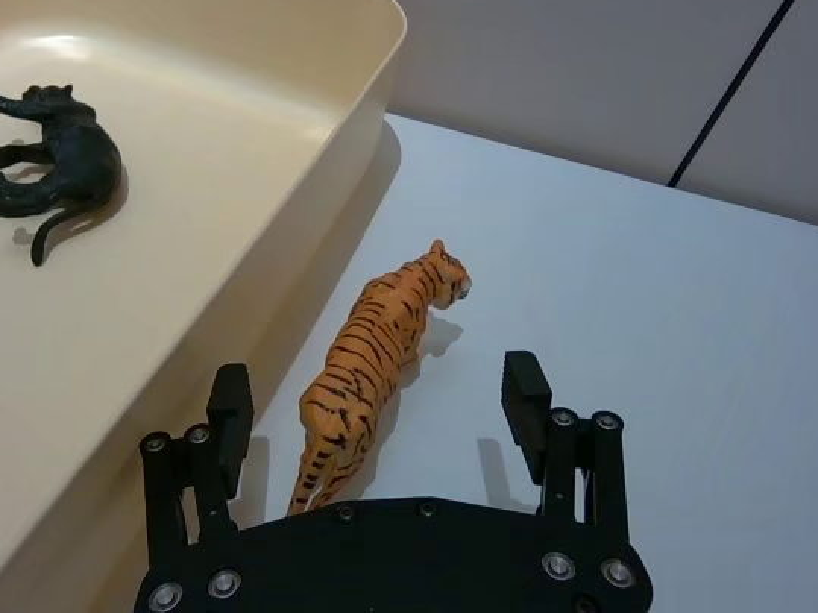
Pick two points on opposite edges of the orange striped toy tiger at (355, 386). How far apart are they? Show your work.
True size ≈ 9.3 cm
Opposite edges: (294, 485), (444, 244)
Apparent size = √((444 - 294)² + (485 - 244)²) = 284 px
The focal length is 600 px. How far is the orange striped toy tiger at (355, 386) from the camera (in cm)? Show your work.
Depth = focal length · true size / apparent size = 600 · 9.3 / 284 = 19.6 cm
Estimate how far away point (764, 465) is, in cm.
23.2
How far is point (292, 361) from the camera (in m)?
0.240
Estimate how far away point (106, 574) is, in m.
0.164
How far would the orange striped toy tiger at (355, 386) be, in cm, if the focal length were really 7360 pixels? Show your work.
Depth = focal length · true size / apparent size = 7360 · 9.3 / 284 = 241.0 cm
